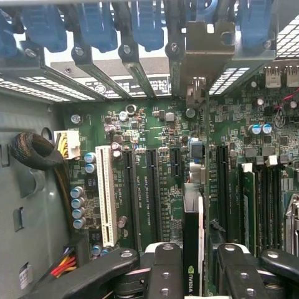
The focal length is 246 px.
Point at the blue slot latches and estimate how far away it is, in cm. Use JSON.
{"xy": [96, 25], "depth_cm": 9.0}
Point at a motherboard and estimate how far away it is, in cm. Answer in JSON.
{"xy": [159, 124], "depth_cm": 21.6}
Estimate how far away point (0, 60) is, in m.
0.10
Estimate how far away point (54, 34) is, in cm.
9.3
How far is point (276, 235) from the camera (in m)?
0.22
